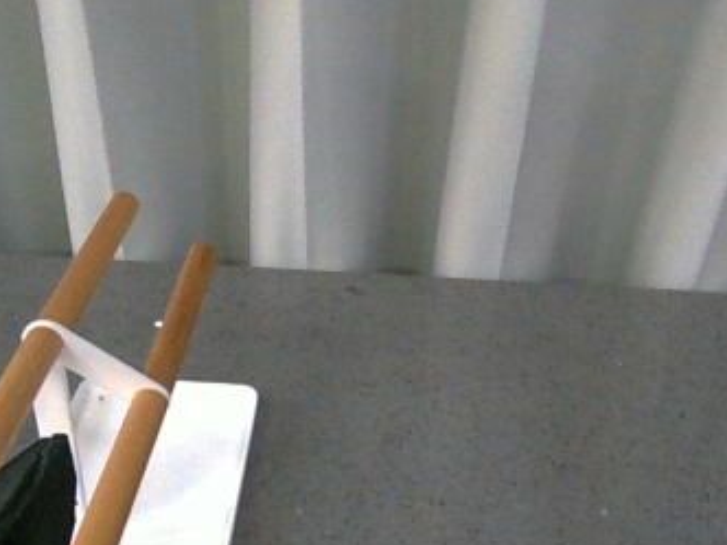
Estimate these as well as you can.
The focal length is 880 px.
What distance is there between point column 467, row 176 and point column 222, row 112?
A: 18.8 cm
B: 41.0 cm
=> A
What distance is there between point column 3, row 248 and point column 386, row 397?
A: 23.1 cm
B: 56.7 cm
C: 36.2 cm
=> C
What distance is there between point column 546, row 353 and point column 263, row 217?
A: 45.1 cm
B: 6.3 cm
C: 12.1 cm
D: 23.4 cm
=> D
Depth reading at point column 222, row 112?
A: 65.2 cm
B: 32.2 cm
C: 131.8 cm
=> A
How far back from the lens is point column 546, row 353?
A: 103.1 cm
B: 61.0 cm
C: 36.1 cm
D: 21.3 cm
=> B
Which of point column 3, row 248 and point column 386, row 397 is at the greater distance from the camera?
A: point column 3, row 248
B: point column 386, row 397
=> A
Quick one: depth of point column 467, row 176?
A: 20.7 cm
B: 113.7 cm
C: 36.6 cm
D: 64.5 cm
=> D
